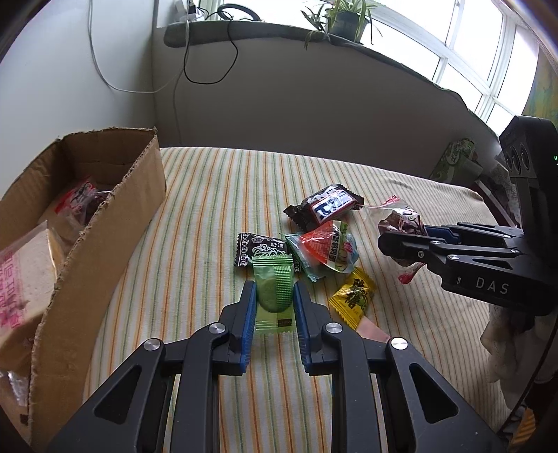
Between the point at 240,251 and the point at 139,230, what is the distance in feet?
0.267

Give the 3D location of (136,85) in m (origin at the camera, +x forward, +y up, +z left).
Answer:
(0.359, 0.350, 0.347)

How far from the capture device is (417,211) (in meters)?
0.234

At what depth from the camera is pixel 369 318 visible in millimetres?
139

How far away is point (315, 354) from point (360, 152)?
28.88 inches

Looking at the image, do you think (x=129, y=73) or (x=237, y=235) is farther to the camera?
(x=129, y=73)

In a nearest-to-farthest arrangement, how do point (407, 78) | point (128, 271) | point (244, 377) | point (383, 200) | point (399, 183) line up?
point (244, 377)
point (128, 271)
point (383, 200)
point (399, 183)
point (407, 78)

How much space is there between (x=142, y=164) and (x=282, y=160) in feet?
0.532

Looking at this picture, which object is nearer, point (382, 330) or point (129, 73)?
point (382, 330)

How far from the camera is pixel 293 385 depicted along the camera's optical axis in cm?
10.2

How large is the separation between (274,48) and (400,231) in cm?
54.3

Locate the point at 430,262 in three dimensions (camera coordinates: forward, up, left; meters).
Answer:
(0.113, -0.022, -0.098)

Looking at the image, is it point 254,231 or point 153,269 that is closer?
point 153,269

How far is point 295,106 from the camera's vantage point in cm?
54.6

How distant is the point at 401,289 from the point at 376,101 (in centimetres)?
61.1

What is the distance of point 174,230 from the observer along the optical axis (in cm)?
15.9

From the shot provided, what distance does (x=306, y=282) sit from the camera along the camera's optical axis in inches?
5.94

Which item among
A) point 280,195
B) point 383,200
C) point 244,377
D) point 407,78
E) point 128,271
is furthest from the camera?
point 407,78

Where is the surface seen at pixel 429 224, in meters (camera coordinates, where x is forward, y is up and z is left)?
(0.225, 0.004, -0.189)

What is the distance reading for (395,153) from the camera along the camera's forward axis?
688 millimetres

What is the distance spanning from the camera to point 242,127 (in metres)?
0.580

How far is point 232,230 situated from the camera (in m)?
0.169

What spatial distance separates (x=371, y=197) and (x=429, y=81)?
63.7cm
